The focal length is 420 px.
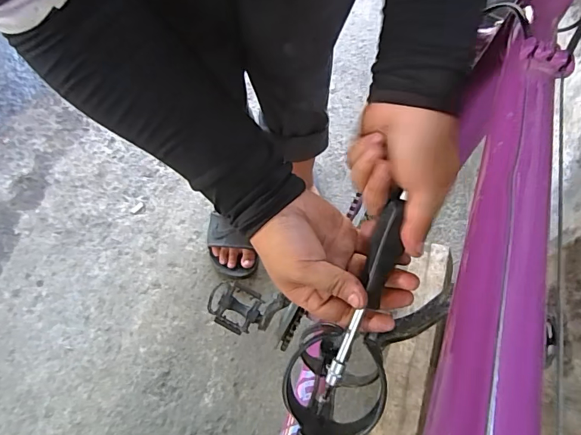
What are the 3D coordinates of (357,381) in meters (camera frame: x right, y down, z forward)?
(0.058, 0.141, 0.364)

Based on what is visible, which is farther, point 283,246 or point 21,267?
point 21,267

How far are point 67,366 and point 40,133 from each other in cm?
63.3

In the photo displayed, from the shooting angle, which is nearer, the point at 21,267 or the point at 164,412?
the point at 164,412

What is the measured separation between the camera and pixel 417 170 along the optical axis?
0.922ft

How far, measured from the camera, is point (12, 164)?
106.6cm

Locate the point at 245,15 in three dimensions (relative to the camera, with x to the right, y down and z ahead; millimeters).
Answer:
(-61, -272, 569)

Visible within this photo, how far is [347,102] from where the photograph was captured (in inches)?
46.57

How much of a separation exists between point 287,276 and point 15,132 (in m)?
1.110

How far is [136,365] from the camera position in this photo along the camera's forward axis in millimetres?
830

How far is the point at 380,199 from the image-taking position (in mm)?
319

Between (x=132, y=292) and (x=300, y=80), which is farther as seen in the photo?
(x=132, y=292)

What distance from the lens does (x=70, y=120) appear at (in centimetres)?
115.9

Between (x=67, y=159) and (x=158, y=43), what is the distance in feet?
3.030

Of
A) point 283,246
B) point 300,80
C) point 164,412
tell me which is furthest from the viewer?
point 164,412

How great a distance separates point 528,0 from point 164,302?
2.645 ft

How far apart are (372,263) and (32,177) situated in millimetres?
1022

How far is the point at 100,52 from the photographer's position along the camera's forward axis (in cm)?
26.7

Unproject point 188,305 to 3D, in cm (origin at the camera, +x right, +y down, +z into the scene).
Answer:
(-21.3, 18.4, 88.8)

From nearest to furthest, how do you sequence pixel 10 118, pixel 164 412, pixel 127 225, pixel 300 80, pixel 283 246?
pixel 283 246
pixel 300 80
pixel 164 412
pixel 127 225
pixel 10 118

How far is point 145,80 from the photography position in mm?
281

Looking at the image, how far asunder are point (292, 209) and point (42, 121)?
1.079 metres

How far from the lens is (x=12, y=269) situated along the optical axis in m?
0.932
